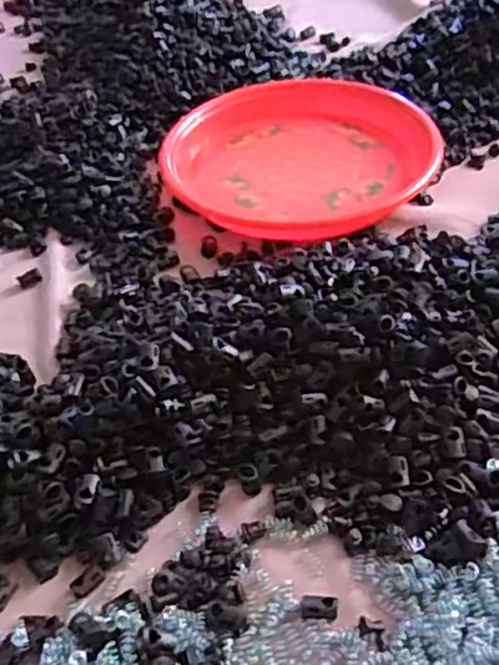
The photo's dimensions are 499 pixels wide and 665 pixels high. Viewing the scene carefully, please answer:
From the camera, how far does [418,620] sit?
36.7cm

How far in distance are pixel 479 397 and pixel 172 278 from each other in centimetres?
26.6

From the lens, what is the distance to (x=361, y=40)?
2.902ft

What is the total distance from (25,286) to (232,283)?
0.185 metres

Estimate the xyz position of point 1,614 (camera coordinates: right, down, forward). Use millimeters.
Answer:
(-141, 161, 399)

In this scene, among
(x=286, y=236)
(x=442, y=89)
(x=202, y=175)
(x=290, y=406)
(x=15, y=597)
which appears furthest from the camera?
(x=442, y=89)

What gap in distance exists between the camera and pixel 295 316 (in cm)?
47.6

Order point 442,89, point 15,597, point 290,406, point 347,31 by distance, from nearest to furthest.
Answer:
point 15,597 < point 290,406 < point 442,89 < point 347,31

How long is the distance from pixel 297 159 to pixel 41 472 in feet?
1.346

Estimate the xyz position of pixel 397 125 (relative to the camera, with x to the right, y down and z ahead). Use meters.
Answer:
(0.149, -0.208, 0.709)

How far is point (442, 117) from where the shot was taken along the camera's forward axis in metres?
0.734

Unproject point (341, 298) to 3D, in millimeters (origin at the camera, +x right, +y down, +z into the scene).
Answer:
(63, -23, 482)

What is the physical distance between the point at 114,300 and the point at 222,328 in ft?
0.394

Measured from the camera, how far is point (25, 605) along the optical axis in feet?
1.315

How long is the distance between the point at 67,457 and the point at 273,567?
142mm

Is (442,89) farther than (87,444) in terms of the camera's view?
Yes

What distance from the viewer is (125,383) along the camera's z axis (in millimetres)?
450

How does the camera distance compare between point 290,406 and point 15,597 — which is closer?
point 15,597

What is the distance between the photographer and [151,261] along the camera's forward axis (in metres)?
0.602

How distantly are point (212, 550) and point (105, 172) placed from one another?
16.15 inches

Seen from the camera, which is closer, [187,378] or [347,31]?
[187,378]

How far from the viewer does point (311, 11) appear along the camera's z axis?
0.968 meters

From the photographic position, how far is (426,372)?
456 mm
